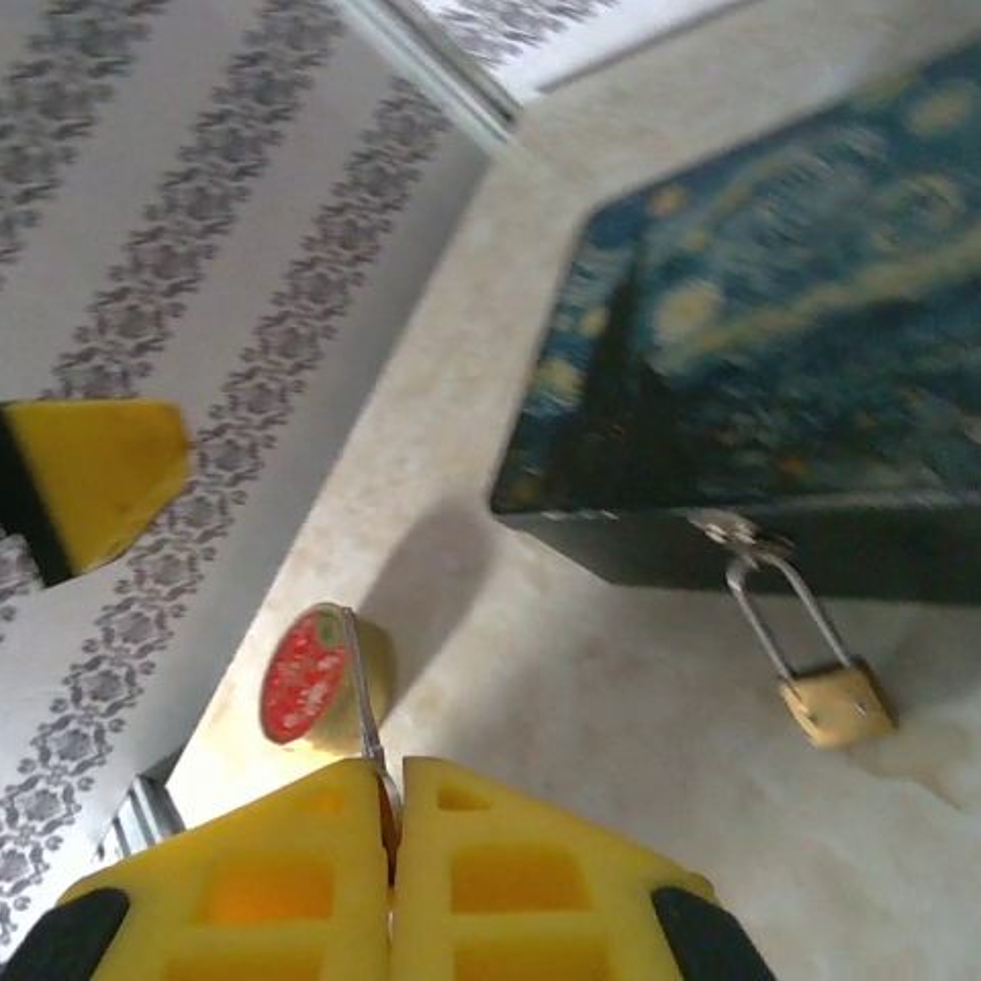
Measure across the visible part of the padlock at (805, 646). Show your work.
Real size ≈ 7.6 cm
Endpoints: (747, 544), (859, 740)
Size in pixels = sqrt((859 - 747)^2 + (740 - 544)^2) = 226 px
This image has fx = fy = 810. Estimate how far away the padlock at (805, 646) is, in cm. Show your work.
Distance = focal length * real size / size in pixels = 810 * 7.6 / 226 = 27.2 cm
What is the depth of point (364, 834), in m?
0.072
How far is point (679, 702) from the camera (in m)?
0.344
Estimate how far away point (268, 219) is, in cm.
73.0
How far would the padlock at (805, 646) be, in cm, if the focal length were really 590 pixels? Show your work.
Distance = focal length * real size / size in pixels = 590 * 7.6 / 226 = 19.8 cm
